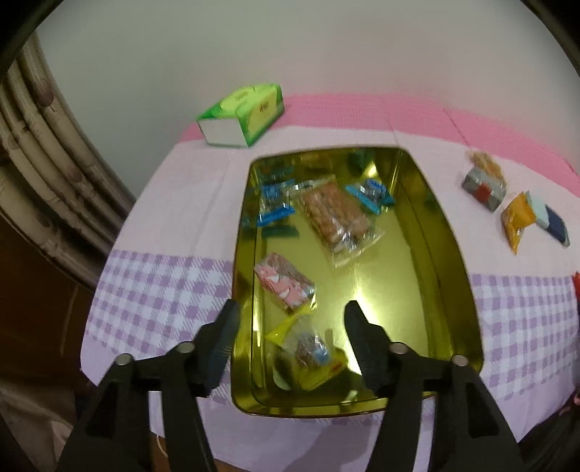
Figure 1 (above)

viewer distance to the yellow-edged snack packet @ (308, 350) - 14.8 centimetres
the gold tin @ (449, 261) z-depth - 15.3 centimetres
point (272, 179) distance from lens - 24.5 centimetres
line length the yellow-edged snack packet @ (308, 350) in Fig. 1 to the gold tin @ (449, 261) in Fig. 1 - 13.6 centimetres
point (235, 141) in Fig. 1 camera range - 32.1 centimetres
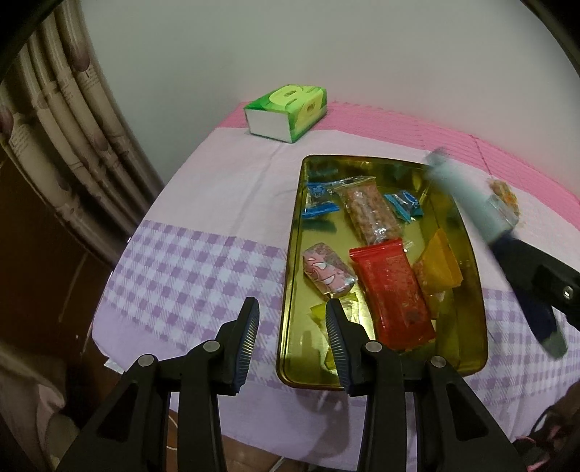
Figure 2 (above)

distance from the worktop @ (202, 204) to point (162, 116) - 53.9 centimetres
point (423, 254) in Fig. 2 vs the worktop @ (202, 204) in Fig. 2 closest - point (423, 254) in Fig. 2
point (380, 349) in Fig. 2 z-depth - 7.4 centimetres
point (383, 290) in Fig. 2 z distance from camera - 19.0 centimetres
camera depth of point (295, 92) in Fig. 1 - 39.9 centimetres
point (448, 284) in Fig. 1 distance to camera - 15.7 centimetres
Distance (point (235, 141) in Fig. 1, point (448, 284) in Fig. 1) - 34.1 centimetres
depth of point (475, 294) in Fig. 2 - 14.8 centimetres
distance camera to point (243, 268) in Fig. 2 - 23.1 centimetres
